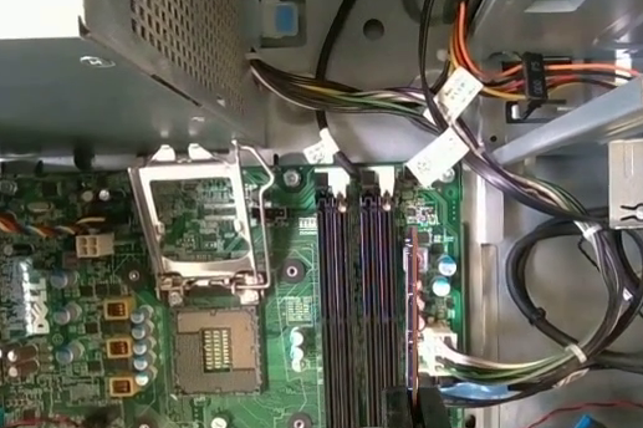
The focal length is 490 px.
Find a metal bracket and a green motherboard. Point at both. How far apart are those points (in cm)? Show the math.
Metal bracket: pixel (238, 275), depth ~ 22.7 cm
Green motherboard: pixel (127, 395), depth ~ 22.8 cm
Gap in the image plane ~ 7.7 cm
Depth gap = 22.8 - 22.7 = 0.1 cm
Straight-line distance = sqrt(gap in the image plane**2 + depth gap**2) = sqrt(7.7**2 + 0.1**2) = 7.7 cm
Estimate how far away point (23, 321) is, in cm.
23.2
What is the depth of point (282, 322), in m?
0.235
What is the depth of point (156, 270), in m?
0.224
